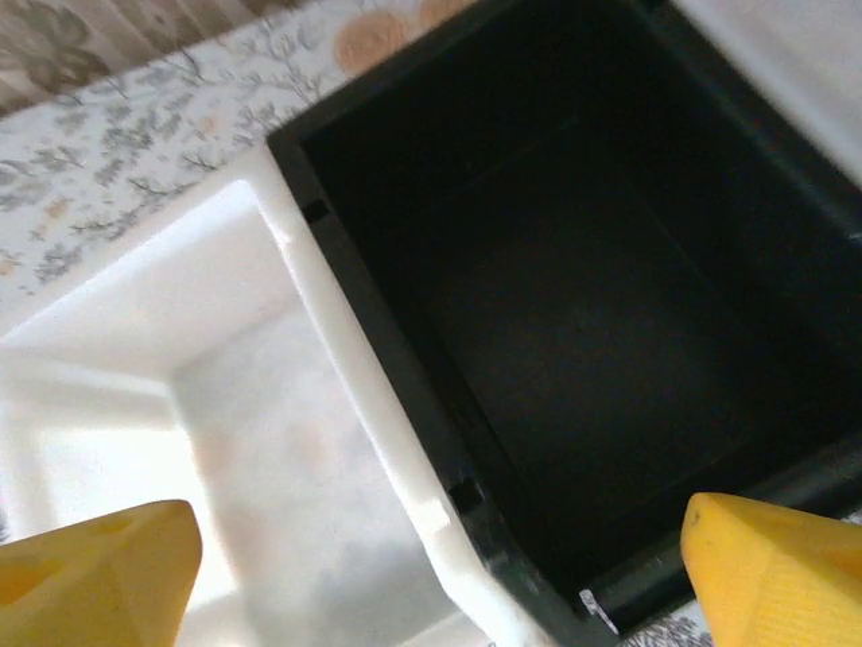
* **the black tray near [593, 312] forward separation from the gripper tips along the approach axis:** 0.117m
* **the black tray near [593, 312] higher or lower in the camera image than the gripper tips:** Higher
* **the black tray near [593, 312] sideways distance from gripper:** Right: 0.061m
